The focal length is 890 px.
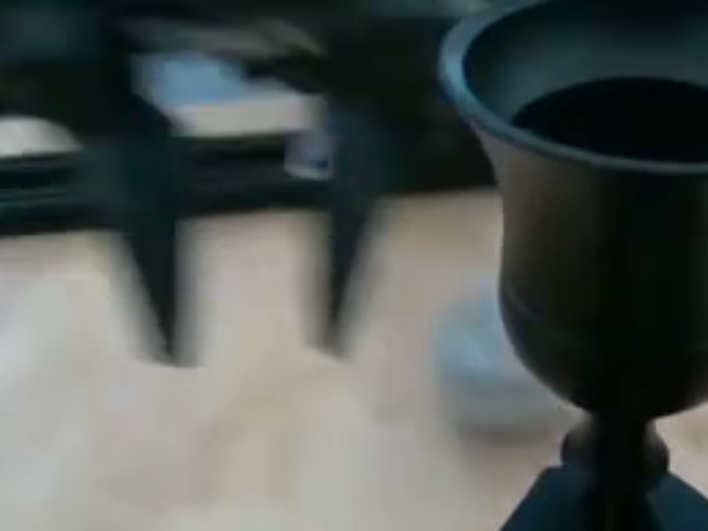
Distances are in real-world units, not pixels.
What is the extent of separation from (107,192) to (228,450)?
0.591 ft

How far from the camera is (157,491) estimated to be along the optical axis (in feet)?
1.204

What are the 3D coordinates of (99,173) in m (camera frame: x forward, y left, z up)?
(0.227, 0.059, 0.021)

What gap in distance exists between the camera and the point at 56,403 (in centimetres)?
42.6

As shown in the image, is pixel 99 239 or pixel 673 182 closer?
pixel 673 182

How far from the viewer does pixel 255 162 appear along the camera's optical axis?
57.1 centimetres

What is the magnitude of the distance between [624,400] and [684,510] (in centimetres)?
1.4

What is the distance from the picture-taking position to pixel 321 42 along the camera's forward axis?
21.0 centimetres

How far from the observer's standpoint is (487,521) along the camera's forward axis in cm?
32.0

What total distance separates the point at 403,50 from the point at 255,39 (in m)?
0.039

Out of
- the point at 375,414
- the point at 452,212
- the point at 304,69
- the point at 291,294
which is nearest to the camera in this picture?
the point at 304,69

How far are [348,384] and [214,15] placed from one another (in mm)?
213

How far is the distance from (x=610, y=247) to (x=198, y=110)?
63.3 centimetres

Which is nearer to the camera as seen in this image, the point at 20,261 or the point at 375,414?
the point at 375,414

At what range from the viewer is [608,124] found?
0.091 metres

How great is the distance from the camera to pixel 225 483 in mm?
363

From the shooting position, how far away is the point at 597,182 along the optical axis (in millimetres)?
71

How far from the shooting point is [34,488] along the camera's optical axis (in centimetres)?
38.0

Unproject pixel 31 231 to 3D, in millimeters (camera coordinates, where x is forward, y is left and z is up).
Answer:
(567, 187, 18)

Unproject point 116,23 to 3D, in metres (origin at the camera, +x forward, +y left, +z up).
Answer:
(0.228, 0.055, 0.057)

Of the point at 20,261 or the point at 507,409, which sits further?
the point at 20,261

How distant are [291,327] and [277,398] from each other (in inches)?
2.06

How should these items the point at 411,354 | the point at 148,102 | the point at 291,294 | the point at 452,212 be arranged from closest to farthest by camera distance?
1. the point at 148,102
2. the point at 411,354
3. the point at 291,294
4. the point at 452,212
